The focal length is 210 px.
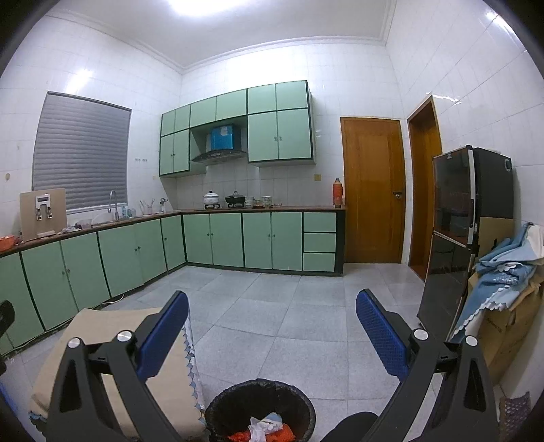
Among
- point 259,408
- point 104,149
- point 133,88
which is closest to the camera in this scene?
point 259,408

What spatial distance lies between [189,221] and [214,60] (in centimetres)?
304.9

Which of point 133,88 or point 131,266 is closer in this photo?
point 131,266

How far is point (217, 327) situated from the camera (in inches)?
56.25

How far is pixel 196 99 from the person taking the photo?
3.025 metres

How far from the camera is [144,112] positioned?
2399 mm

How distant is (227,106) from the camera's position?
8.033 ft

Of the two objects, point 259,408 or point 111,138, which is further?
point 111,138

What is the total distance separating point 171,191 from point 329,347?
3262 mm

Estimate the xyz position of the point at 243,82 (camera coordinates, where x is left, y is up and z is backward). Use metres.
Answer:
(0.465, 2.434, -2.777)

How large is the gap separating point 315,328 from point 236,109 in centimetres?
267.2

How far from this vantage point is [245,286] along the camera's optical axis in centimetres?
218.2

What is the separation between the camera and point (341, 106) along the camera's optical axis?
8.176ft

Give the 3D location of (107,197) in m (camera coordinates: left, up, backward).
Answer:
(2.060, 0.429, -2.002)

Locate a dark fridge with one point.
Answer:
(455, 230)

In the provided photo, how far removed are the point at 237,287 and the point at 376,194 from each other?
7.043 ft

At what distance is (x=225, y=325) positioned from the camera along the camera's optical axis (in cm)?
146.3

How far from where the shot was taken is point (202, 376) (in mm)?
917

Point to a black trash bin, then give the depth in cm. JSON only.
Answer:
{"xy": [225, 405], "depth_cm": 52.1}
